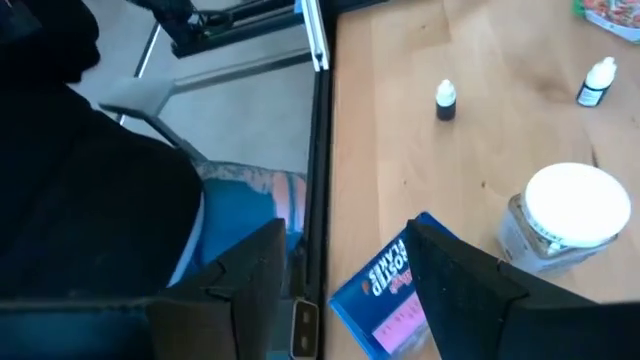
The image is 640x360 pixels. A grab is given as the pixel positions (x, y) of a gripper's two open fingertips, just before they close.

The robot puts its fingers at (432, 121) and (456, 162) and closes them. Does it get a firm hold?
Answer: No

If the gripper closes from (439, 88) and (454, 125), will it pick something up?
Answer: Yes

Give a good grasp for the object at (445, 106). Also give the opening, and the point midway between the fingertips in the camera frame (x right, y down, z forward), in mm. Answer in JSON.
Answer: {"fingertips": [[431, 125], [458, 88]], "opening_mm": 50, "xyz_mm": [128, -72, 328]}

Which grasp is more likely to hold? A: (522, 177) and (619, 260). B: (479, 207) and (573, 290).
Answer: A

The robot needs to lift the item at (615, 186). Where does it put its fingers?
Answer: [[499, 184], [624, 256]]

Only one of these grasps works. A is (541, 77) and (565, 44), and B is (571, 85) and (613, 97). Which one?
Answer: B

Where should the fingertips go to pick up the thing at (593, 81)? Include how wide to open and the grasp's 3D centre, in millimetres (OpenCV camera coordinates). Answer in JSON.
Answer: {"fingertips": [[561, 82], [627, 97]], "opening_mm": 48, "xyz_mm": [242, -78, 284]}

